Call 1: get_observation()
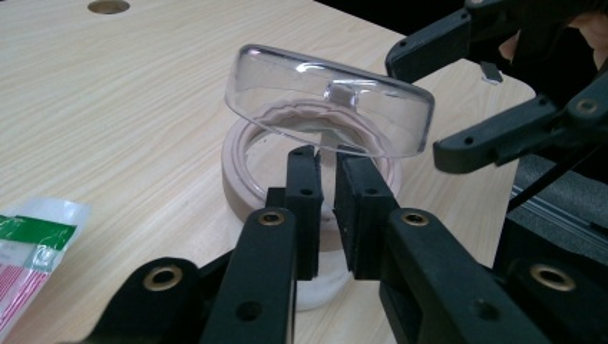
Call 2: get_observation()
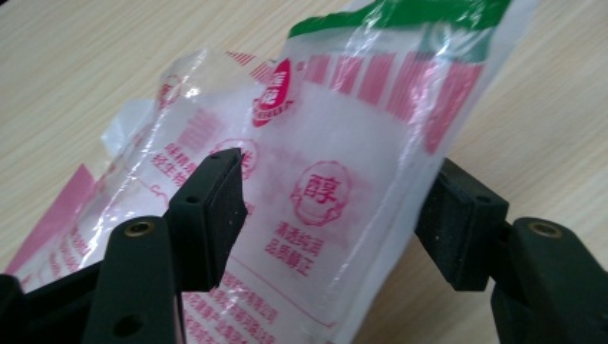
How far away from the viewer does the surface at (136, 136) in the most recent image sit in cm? 17.3
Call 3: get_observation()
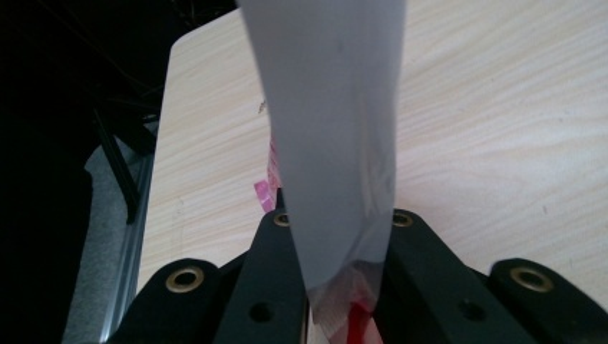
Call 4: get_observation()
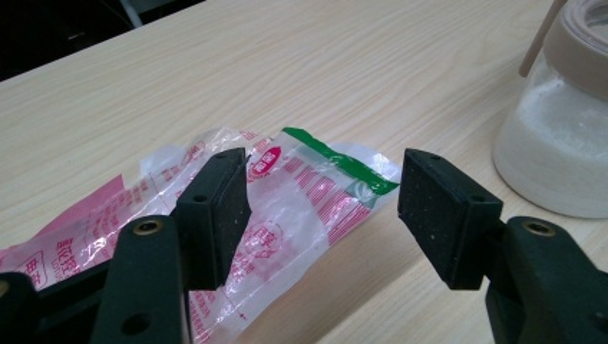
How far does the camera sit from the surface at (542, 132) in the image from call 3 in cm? 17.5
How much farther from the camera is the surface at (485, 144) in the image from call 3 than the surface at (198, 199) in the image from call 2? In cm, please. 11.1
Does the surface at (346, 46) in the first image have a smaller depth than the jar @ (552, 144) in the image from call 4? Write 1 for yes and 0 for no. 0
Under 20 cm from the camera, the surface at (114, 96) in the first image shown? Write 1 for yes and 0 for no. 0
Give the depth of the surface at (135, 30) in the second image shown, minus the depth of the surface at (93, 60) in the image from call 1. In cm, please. -9.5
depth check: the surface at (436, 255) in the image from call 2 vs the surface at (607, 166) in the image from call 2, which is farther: surface at (607, 166) in the image from call 2
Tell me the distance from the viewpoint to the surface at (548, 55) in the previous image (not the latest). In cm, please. 20.3
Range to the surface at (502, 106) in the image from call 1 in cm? 35.9
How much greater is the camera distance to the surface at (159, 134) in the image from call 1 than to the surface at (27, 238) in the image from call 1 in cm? 12.3
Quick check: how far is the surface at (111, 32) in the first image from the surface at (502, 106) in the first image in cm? 46.7
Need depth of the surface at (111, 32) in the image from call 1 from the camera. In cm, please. 36.5
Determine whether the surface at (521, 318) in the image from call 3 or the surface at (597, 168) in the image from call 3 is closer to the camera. surface at (521, 318) in the image from call 3
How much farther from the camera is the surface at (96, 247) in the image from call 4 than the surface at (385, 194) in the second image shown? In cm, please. 8.0
